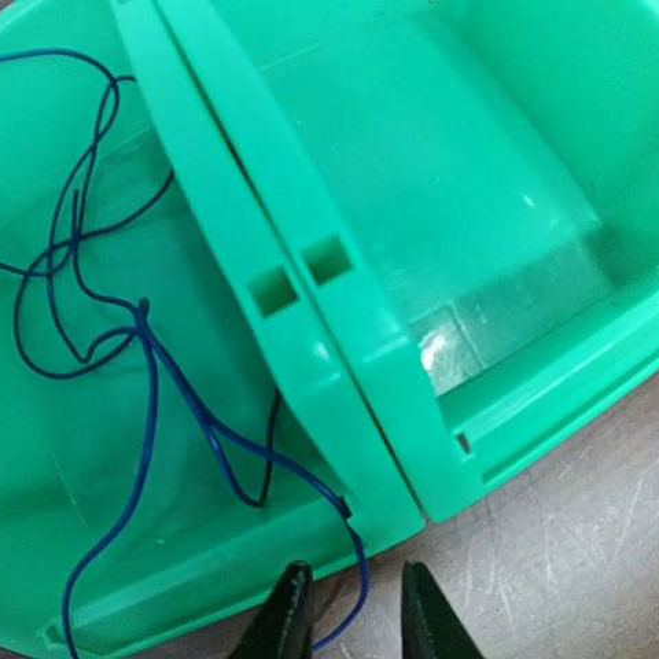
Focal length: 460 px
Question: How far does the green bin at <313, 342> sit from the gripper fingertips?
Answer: 2.3 inches.

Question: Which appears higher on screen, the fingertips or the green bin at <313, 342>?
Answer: The green bin at <313, 342>.

